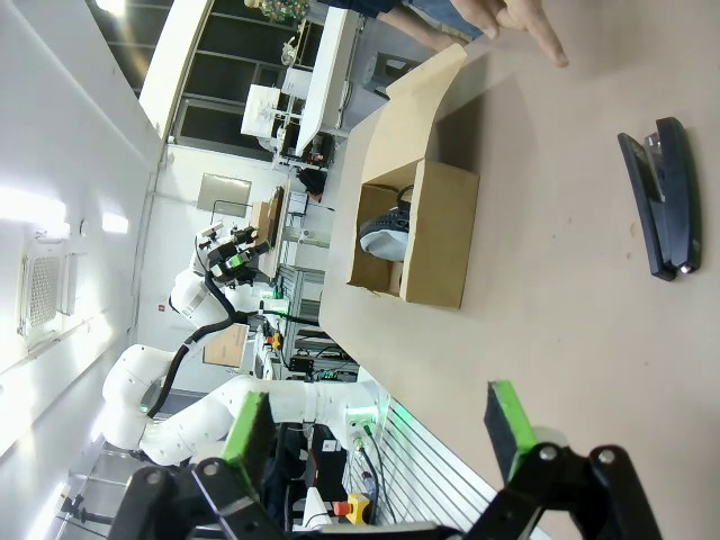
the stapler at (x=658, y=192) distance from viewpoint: 9.6 inches.
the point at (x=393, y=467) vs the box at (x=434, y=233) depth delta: 15.6 inches.
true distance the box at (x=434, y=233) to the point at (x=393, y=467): 25.2 inches.
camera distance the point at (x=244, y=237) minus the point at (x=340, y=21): -29.3 inches.
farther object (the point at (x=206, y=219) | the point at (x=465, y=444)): The point at (x=206, y=219).
